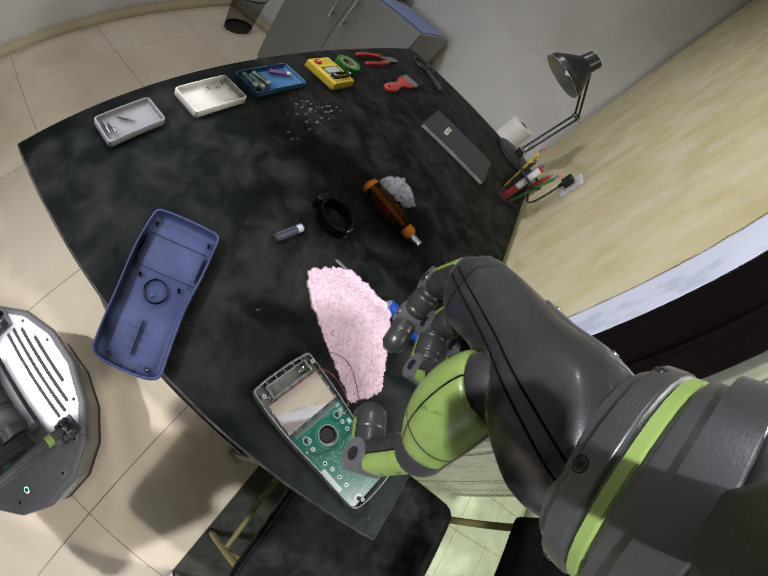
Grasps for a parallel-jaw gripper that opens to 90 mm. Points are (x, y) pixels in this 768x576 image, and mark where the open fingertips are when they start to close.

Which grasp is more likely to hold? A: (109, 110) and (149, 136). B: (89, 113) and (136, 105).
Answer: A

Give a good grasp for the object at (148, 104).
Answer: [[95, 138], [141, 121]]

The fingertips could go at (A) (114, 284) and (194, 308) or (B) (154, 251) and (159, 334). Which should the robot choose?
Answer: A

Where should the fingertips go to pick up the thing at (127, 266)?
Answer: [[118, 273], [194, 307]]

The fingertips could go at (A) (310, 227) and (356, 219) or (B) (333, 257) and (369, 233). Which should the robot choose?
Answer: A

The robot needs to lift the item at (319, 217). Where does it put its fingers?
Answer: [[303, 216], [360, 226]]

